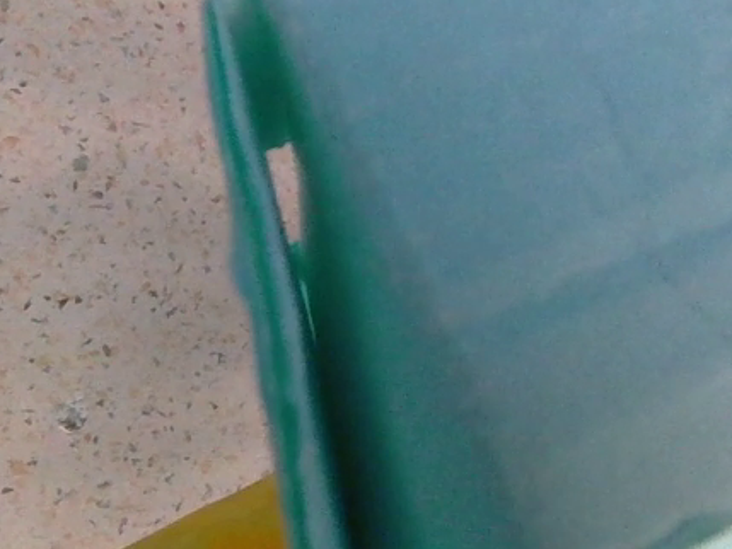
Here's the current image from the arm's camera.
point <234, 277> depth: 0.218 m
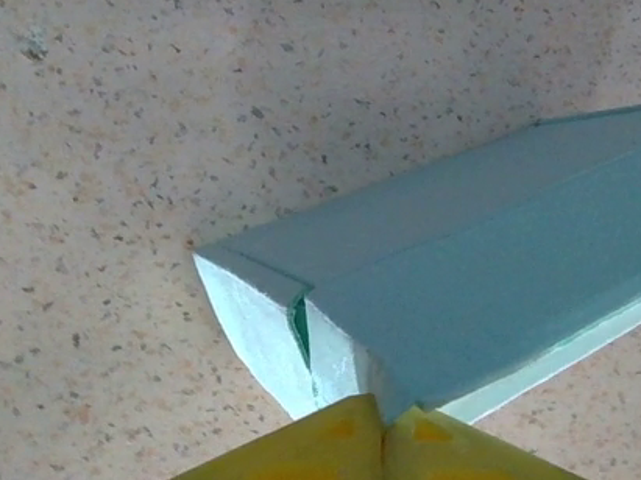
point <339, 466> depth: 0.071 m
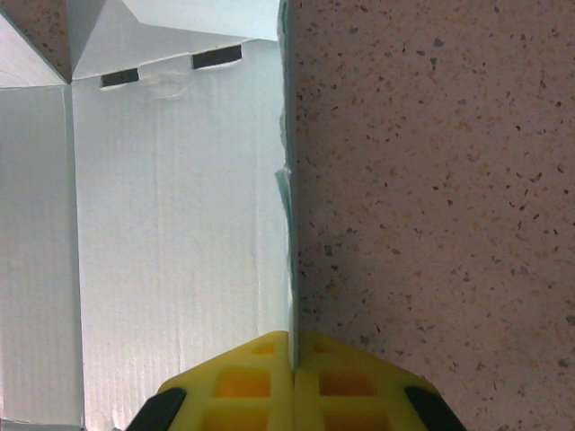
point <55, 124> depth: 0.148 m
